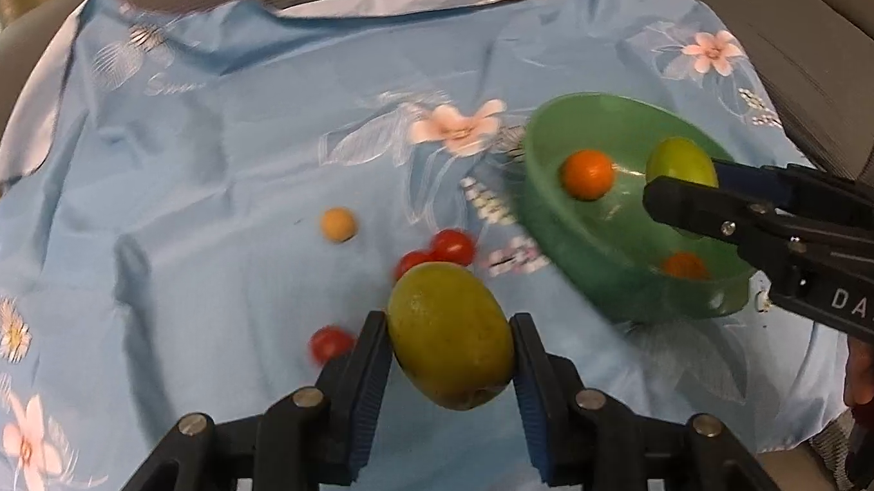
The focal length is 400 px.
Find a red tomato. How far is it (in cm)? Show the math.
Position in the image: (451, 246)
Edge pixels: (431, 241), (474, 250)
Size in pixels = sqrt((474 - 431)^2 + (250 - 241)^2) = 44 px
True size ≈ 3.0 cm
Distance from the camera = focal length * true size / size in pixels = 400 * 3.0 / 44 = 27.3 cm
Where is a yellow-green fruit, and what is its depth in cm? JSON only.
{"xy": [451, 339], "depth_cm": 10.0}
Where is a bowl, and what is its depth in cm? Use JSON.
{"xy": [608, 266], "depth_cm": 21.0}
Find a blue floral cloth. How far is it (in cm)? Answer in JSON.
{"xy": [158, 275], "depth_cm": 24.8}
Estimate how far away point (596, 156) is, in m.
0.32
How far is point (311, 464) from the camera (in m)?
0.06
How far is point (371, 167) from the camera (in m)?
0.33
